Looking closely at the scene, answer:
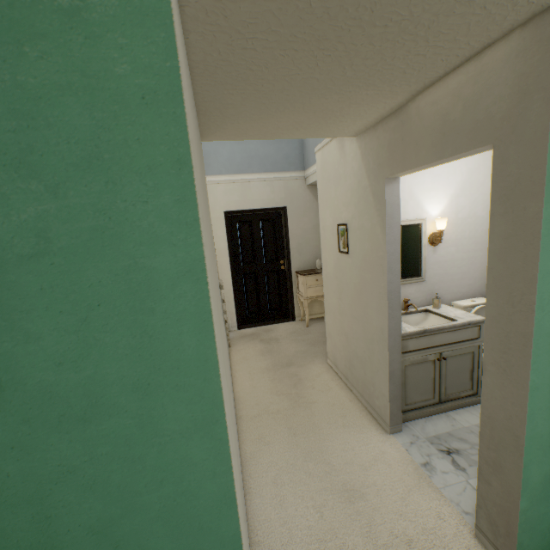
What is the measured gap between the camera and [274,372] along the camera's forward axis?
351 centimetres

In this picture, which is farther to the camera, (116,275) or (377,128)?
(377,128)

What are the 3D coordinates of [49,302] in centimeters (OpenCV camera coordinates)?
(-44, 5, 54)

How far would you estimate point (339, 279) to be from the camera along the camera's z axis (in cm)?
298

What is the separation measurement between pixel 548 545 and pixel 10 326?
243 centimetres

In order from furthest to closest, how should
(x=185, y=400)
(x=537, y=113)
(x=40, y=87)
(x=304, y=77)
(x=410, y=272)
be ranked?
(x=410, y=272) → (x=304, y=77) → (x=537, y=113) → (x=185, y=400) → (x=40, y=87)

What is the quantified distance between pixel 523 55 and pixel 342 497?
2523 millimetres

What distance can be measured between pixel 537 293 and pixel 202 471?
4.53 feet

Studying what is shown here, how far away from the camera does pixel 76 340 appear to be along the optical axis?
56cm

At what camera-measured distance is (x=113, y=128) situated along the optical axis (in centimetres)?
51

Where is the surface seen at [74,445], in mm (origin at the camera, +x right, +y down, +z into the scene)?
(-428, 364, 586)

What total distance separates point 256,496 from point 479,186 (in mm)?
3457

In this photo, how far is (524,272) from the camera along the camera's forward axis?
1.15m

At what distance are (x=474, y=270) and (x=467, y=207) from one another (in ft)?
2.25

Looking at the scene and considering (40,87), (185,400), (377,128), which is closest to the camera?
(40,87)

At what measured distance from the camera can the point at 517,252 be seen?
3.82 feet

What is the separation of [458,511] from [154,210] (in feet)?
7.87

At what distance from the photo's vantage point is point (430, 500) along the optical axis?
178cm

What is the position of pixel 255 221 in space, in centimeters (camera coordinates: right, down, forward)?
(-35, -98, 504)

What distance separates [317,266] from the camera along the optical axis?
5.11 m

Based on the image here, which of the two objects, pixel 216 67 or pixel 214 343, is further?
pixel 216 67

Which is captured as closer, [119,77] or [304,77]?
[119,77]

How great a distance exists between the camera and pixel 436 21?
3.24ft
